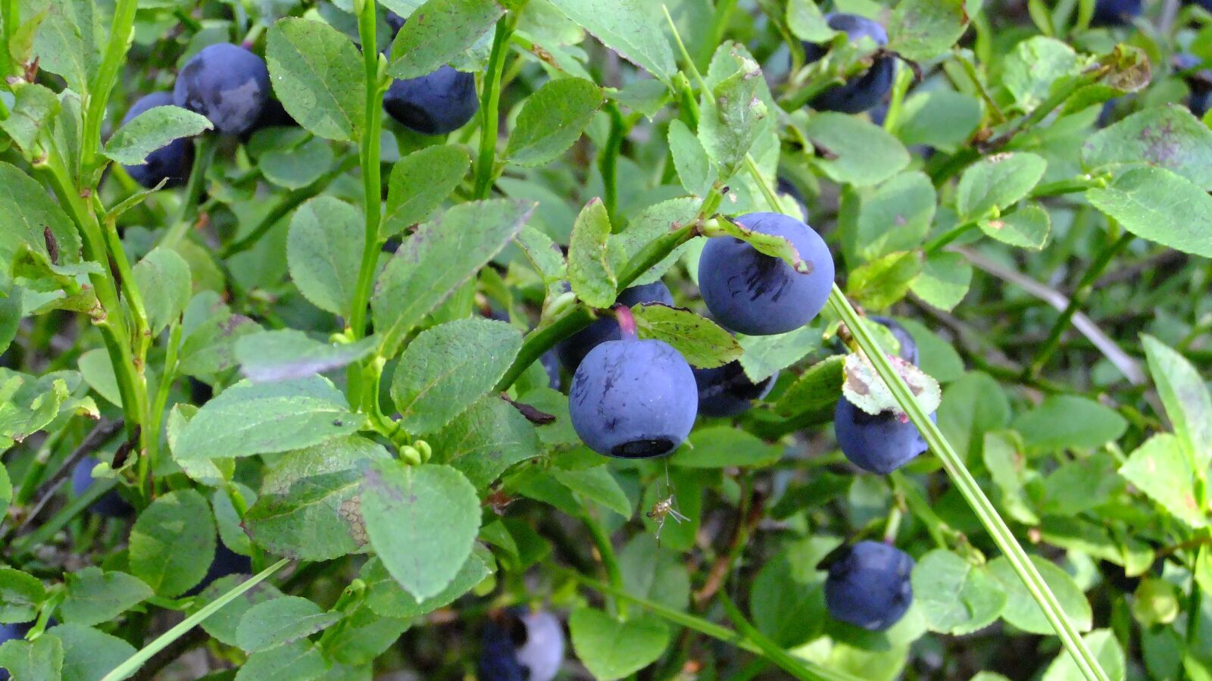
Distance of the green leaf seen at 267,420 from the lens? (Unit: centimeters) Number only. 9.0
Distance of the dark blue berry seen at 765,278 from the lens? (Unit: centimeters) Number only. 9.9
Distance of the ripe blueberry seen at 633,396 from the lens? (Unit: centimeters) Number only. 9.5
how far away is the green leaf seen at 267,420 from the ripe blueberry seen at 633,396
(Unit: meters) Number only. 0.023
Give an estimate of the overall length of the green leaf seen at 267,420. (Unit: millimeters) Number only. 11
